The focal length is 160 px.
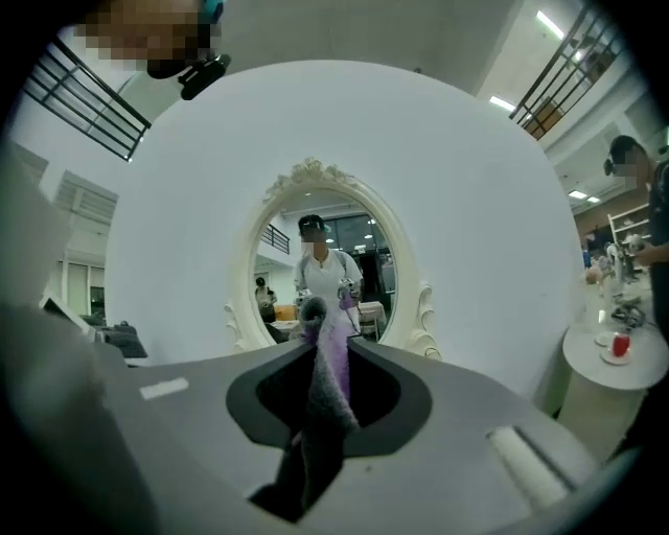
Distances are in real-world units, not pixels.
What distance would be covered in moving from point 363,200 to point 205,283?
0.601 metres

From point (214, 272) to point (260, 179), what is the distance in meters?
0.361

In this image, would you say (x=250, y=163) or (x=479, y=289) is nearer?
(x=479, y=289)

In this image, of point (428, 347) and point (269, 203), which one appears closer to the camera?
point (428, 347)

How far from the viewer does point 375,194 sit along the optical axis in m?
0.439

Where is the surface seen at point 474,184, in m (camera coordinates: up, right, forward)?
(0.295, 0.520, 0.440)

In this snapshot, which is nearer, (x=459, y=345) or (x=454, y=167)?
(x=459, y=345)

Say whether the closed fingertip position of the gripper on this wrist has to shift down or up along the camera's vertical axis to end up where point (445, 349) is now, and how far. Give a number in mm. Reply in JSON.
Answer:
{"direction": "down", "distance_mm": 195}

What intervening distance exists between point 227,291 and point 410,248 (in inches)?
22.61

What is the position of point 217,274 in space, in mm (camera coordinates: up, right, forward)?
(-37, -394, 464)

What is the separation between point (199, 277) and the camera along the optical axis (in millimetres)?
471

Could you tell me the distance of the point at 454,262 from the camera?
40.1 centimetres

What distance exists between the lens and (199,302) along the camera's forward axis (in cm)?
46.0

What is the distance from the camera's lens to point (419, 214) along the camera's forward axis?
430mm

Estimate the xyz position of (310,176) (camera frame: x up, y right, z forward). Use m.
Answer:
(0.274, -0.074, 0.456)

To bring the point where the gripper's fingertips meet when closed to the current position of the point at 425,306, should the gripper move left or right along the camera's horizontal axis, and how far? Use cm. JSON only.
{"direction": "right", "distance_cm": 25.5}

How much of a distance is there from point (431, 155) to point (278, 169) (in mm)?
560

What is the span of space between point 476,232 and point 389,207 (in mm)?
310

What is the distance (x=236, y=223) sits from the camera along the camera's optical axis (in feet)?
1.561

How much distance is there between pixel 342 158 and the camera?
479 mm

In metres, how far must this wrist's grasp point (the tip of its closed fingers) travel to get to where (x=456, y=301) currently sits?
0.456

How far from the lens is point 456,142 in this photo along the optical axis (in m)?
0.476

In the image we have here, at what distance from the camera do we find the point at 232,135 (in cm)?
55.8

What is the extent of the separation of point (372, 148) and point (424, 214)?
0.297 meters

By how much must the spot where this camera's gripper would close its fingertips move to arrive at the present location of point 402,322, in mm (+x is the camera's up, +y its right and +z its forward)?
(-108, 193, 290)
